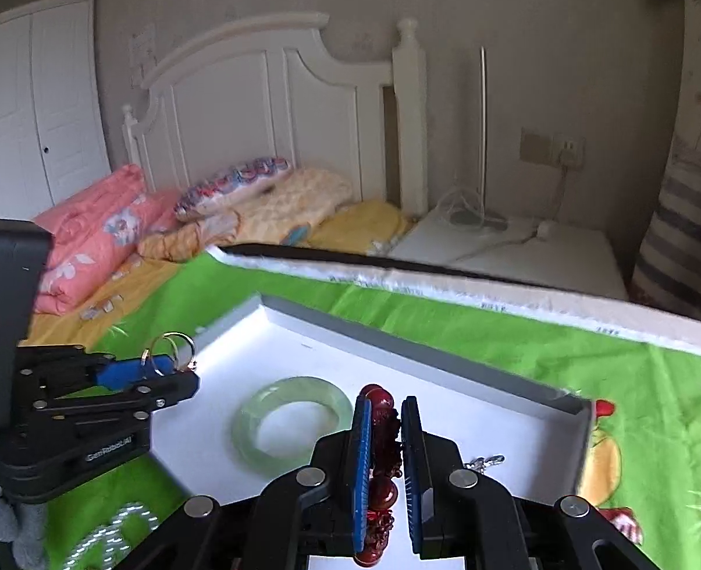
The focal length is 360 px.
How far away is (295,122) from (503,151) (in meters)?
0.65

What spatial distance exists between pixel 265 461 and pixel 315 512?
0.15 metres

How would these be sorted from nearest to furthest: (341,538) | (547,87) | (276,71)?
(341,538) < (547,87) < (276,71)

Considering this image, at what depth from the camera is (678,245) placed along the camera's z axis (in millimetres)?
463

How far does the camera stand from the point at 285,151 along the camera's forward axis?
3.794 ft

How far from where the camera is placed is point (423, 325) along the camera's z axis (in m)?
0.31

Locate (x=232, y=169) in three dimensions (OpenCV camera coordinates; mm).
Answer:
(-389, -382, 1090)

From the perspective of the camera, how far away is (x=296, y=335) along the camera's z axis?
311mm

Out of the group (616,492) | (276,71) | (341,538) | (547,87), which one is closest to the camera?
(341,538)

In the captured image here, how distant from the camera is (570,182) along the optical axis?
2.651 feet

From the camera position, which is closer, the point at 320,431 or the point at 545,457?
the point at 545,457

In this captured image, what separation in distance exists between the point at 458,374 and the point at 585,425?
0.10m

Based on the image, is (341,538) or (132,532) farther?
(132,532)

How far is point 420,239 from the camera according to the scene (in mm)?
832

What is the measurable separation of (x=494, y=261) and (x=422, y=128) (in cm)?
44.6

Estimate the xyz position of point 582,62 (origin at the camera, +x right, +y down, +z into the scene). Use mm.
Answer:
(557, -587, 635)

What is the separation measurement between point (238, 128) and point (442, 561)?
4.478ft

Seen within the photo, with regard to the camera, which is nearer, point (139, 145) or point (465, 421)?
point (465, 421)

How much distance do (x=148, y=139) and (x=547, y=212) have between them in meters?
1.75

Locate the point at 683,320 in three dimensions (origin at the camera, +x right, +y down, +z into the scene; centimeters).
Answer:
(36.2, 2.8, 26.4)

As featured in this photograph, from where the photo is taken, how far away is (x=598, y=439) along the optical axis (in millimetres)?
181

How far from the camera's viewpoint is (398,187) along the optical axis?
104.1 cm

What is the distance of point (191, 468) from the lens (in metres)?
0.20
